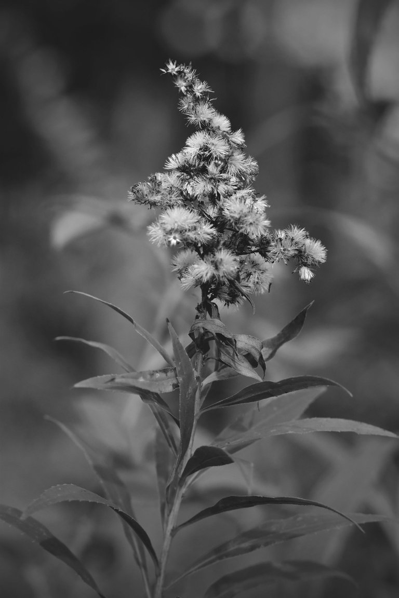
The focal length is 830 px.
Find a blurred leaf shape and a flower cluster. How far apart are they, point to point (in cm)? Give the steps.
Blurred leaf shape: pixel (275, 535), depth ~ 31.0 cm
Flower cluster: pixel (218, 207), depth ~ 28.7 cm
Offset across the image ~ 12.3 cm
Depth offset = 31.0 - 28.7 = 2.3 cm
Total distance = sqrt(offset across the image**2 + depth offset**2) = sqrt(12.3**2 + 2.3**2) = 12.5 cm
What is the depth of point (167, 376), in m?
0.28
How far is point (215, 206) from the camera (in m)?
0.29
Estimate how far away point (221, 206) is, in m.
0.29
